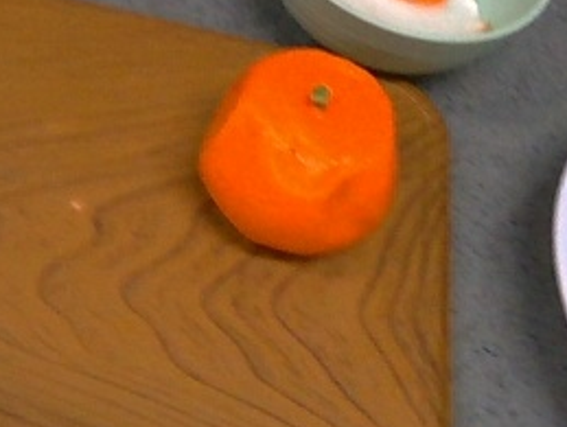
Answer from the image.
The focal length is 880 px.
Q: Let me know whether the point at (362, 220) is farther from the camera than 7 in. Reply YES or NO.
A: YES
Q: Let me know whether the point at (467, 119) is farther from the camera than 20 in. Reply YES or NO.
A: NO
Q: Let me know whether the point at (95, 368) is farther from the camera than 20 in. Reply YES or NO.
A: NO
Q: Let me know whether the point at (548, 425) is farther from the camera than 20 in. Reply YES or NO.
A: NO
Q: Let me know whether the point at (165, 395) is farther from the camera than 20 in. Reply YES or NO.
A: NO
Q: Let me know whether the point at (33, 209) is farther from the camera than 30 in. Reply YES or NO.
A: NO
